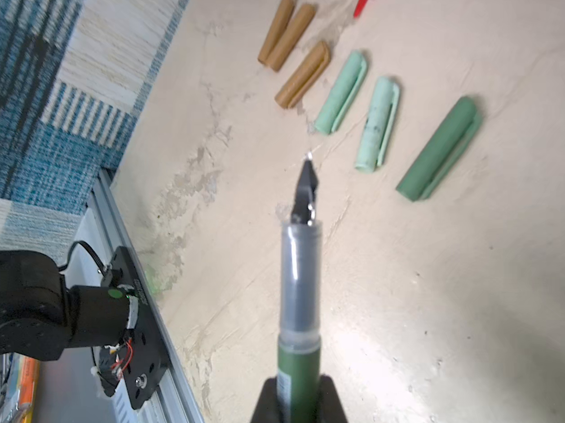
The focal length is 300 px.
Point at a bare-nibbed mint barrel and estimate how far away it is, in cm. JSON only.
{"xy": [303, 388], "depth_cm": 7.8}
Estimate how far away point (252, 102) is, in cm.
30.1
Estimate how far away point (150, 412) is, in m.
0.309
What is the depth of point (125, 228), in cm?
44.1
